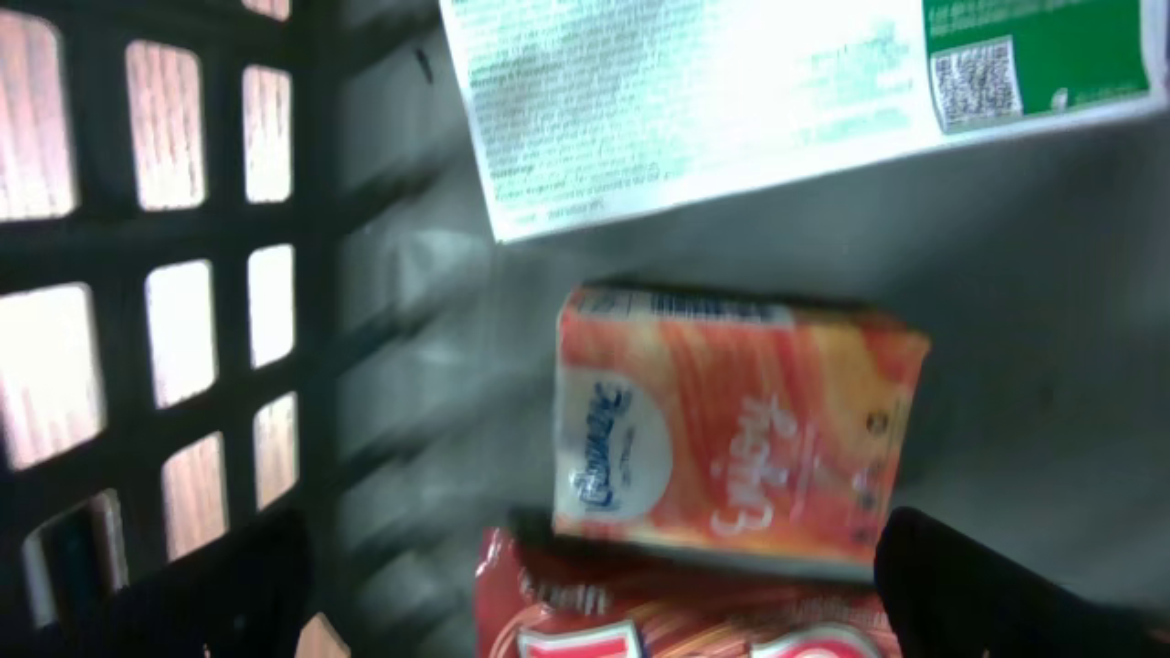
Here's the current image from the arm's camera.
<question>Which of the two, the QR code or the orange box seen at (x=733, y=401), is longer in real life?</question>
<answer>The orange box</answer>
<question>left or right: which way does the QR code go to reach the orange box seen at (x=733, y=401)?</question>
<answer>Left</answer>
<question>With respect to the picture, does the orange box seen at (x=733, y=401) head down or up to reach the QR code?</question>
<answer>Up</answer>
